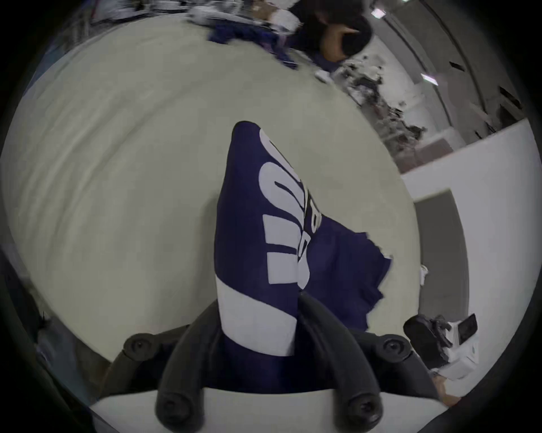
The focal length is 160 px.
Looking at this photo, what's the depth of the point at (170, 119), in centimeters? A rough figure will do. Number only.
14
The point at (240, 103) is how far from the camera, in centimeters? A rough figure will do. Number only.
20
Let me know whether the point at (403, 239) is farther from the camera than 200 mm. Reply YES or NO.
YES
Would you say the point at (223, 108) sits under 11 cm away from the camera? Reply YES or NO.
NO
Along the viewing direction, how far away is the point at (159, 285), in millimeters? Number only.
104
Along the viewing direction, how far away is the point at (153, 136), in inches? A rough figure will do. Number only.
5
